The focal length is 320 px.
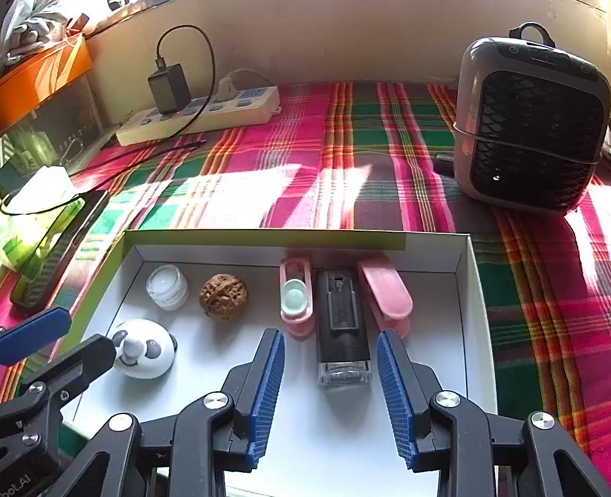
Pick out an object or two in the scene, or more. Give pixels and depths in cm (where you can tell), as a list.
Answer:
- smooth pink rounded case (385, 296): 16.2 cm
- white cardboard box (476, 325): 14.3 cm
- desk (593, 315): 15.0 cm
- small clear jar (167, 286)
- black stapler (341, 319): 16.0 cm
- wrinkled brown walnut (224, 296): 18.2 cm

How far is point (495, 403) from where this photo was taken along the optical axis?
4.13 inches

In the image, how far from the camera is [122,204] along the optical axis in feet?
1.02

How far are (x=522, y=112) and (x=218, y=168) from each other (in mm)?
279

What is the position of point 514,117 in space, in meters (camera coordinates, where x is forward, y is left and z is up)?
(0.168, -0.135, 0.088)

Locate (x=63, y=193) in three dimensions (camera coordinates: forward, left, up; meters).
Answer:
(0.316, 0.300, 0.069)

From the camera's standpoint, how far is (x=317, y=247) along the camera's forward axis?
196 millimetres

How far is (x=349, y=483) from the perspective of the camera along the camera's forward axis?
12.2 centimetres

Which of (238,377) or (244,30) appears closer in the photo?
(238,377)

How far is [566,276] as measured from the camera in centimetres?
17.5

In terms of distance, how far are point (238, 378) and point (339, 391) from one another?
0.273 feet

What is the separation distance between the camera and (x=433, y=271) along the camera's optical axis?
0.19 metres

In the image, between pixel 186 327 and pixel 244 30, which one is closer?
pixel 186 327

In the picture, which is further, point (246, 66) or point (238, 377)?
point (246, 66)

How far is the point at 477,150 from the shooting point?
199 mm

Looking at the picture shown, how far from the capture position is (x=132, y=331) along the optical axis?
0.17 metres

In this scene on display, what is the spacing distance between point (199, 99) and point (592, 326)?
0.53 m

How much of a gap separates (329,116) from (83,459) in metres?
0.40
